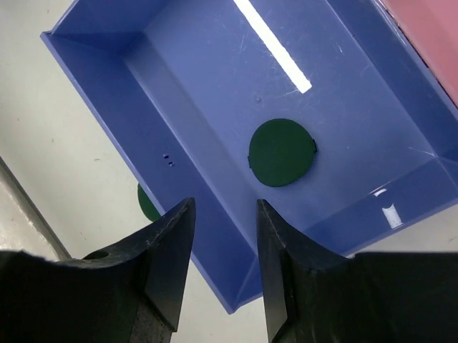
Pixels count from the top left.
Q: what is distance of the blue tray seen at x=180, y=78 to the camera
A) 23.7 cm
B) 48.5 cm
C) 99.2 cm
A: A)
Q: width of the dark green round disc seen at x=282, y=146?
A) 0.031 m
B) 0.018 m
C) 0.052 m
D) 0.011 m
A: C)
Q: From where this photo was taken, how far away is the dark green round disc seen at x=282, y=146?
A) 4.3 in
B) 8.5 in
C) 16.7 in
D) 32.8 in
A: B)
